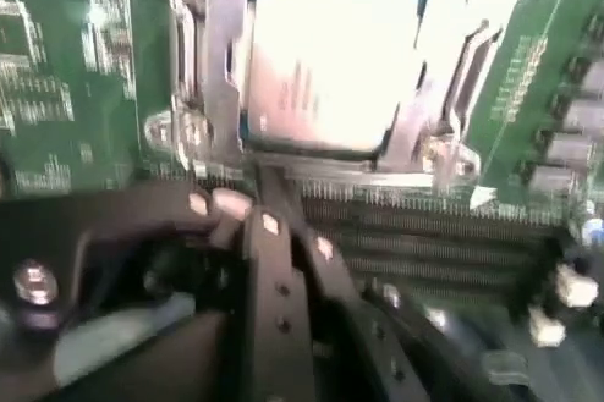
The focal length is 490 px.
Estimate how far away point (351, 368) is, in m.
0.088
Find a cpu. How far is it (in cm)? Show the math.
Pixel: (333, 64)
Opposite edges: (249, 53), (417, 78)
Size in the image = sqrt((417 - 249)**2 + (78 - 53)**2) = 170 px
Physical size ~ 4.5 cm
Depth = focal length * physical size / size in the image = 490 * 4.5 / 170 = 13.0 cm
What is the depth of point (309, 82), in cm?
13.0
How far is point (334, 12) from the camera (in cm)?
11.8
